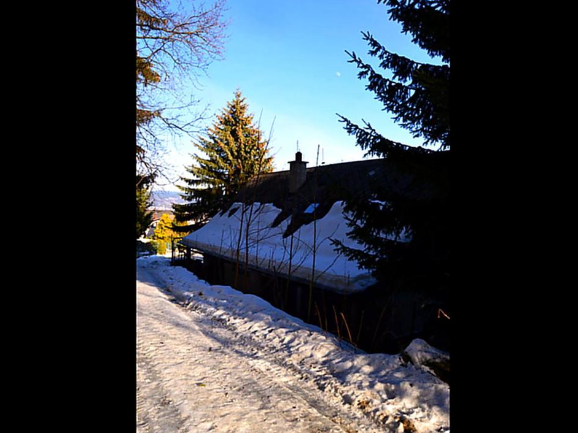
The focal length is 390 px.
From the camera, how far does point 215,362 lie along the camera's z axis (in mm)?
5757

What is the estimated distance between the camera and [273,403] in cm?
442

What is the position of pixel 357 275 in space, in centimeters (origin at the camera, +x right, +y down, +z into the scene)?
(144, 124, 822)

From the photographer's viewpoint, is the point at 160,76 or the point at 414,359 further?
the point at 160,76

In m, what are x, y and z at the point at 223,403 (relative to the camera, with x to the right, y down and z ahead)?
(-0.72, 2.09, 4.39)

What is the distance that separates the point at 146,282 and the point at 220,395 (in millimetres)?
10146

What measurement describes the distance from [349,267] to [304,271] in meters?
1.52

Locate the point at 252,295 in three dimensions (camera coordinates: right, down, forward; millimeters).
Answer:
(-955, 2043, 10173)

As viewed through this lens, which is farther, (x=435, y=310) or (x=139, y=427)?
(x=435, y=310)

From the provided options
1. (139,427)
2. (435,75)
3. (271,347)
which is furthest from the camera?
(271,347)

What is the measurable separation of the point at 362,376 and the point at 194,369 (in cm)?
227

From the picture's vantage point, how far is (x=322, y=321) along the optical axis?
9.56 meters

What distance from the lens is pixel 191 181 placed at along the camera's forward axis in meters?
27.4

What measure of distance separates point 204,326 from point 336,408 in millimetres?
4170

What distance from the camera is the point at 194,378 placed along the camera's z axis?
507 cm

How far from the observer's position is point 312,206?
13.3 metres

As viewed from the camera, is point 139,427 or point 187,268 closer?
point 139,427

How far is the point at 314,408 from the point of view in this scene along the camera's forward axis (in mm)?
4348

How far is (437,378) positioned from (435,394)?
0.55 m

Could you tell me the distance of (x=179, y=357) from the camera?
5.84m

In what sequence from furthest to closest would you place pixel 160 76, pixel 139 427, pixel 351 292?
pixel 160 76
pixel 351 292
pixel 139 427

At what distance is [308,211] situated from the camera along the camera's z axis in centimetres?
1318

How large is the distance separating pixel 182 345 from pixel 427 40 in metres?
6.03
